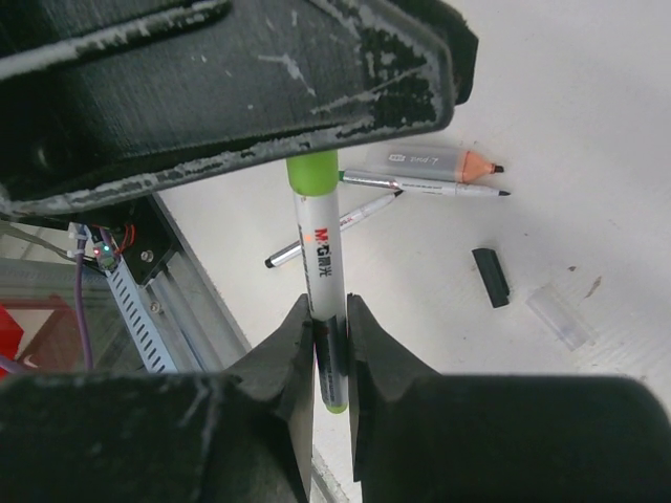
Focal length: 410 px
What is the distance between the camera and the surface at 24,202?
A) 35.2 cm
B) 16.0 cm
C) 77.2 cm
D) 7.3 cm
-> D)
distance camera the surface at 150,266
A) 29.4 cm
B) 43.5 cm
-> B)
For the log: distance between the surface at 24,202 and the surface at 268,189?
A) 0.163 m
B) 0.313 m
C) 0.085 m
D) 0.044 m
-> B)
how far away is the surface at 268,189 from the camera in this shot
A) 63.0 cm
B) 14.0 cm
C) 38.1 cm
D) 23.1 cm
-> C)
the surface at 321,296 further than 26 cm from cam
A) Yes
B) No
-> B)
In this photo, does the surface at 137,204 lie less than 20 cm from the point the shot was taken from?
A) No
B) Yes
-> A)
